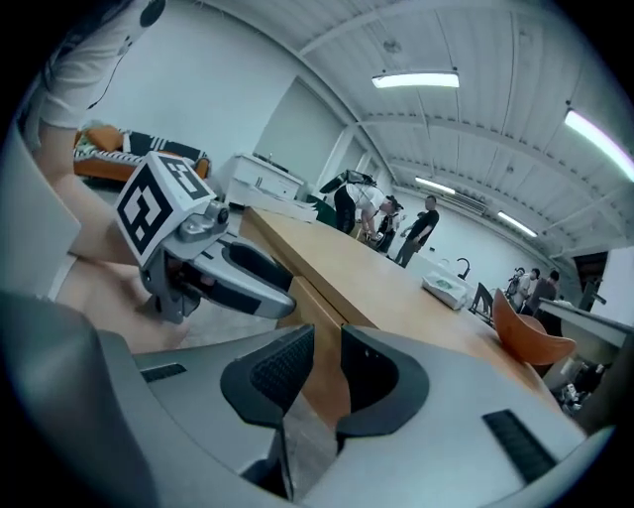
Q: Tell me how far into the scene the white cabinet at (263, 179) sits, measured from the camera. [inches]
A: 71 inches or so.
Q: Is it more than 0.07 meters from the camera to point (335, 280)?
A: Yes
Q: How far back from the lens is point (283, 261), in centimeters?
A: The camera is 20 centimeters from point (283, 261).
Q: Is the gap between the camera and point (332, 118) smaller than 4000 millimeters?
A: Yes
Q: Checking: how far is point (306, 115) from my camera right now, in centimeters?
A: Looks like 222 centimeters.
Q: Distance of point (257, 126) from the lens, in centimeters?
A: I'd say 171 centimeters.
